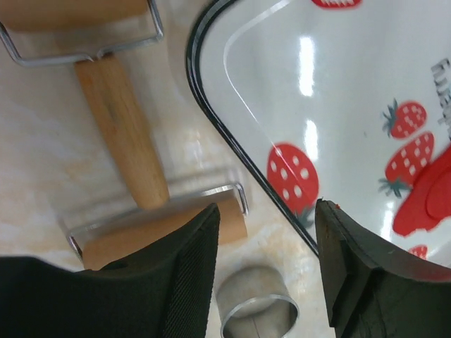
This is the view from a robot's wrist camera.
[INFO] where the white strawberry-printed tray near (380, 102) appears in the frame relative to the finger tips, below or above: Above
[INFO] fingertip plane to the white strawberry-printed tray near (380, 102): 0.106 meters
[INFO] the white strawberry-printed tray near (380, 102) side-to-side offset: Right by 0.082 meters
